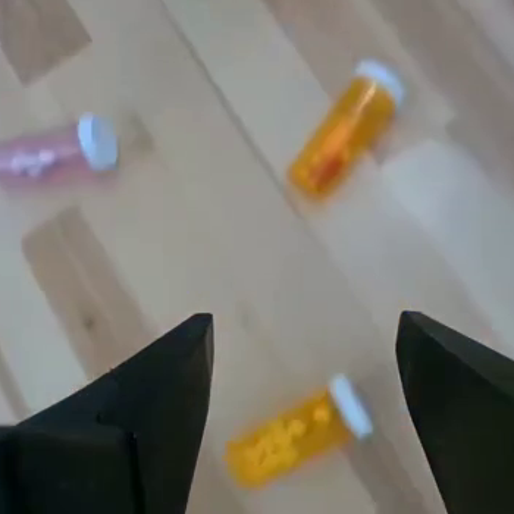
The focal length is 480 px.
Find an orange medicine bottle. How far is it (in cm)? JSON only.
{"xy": [353, 127], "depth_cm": 22.0}
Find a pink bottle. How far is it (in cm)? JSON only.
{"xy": [62, 154], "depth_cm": 24.8}
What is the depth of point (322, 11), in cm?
23.8
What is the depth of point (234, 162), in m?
0.237
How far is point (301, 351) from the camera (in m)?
0.222
